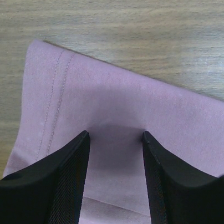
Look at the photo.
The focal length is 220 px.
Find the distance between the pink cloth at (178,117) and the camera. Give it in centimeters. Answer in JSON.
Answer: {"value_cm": 14.6}
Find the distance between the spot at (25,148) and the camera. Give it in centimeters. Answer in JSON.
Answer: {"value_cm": 16.3}
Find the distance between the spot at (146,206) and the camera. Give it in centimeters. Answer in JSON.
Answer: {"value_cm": 16.4}
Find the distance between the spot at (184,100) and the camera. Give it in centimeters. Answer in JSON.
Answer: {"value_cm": 14.3}
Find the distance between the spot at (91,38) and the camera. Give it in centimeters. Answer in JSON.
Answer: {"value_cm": 14.2}
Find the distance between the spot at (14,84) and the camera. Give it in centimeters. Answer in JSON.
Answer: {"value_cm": 15.4}
